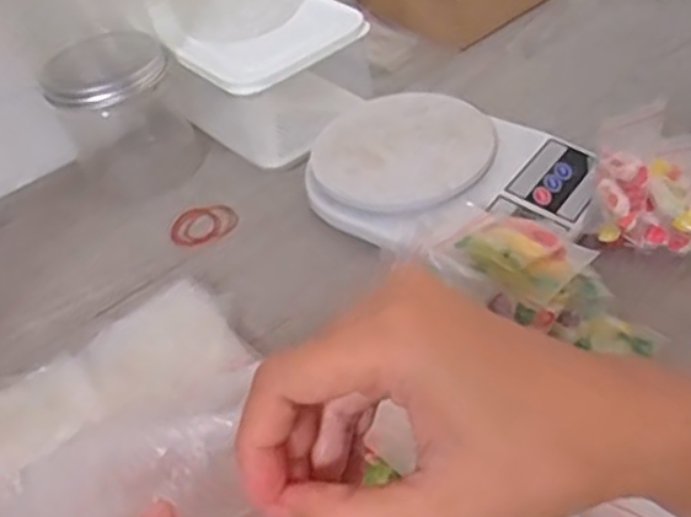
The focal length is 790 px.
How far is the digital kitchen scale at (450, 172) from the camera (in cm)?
55.9
